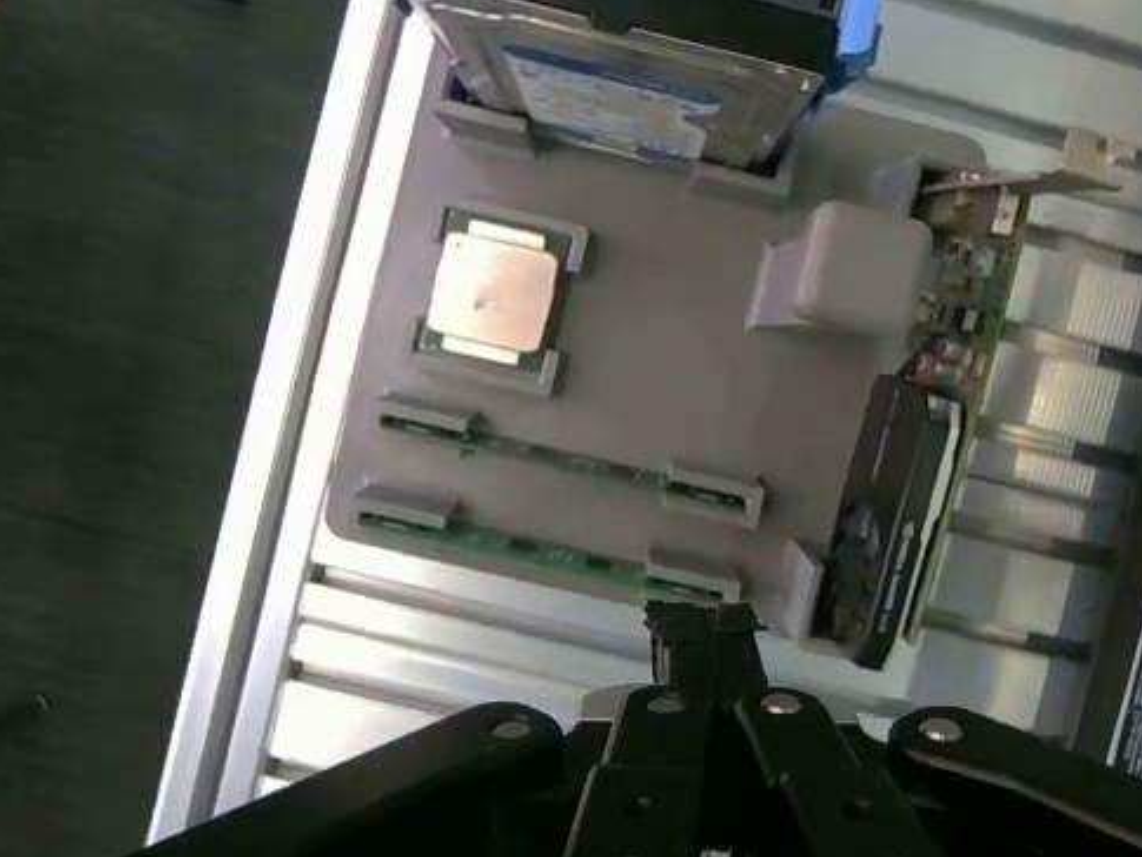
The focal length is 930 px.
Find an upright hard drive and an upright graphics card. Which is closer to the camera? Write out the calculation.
Upright hard drive: at (620, 78), depth ~ 24.5 cm
Upright graphics card: at (891, 502), depth ~ 29.5 cm
Depths: 24.5 < 29.5
Closer to the camera: upright hard drive
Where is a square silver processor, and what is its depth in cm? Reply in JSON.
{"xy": [495, 295], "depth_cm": 34.1}
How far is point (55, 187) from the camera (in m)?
1.19
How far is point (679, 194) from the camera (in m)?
0.36
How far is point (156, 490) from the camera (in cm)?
119.2
